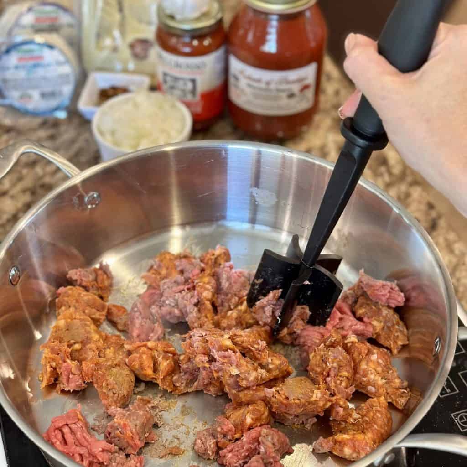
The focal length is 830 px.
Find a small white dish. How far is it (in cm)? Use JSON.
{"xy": [123, 113], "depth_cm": 74.9}
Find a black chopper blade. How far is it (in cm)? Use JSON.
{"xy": [283, 271], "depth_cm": 59.5}
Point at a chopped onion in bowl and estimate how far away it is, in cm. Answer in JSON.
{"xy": [141, 121], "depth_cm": 74.6}
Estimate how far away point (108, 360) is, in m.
0.583
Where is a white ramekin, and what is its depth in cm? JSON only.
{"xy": [117, 151], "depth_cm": 71.4}
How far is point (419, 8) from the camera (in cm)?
45.3
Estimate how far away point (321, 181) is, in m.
0.648
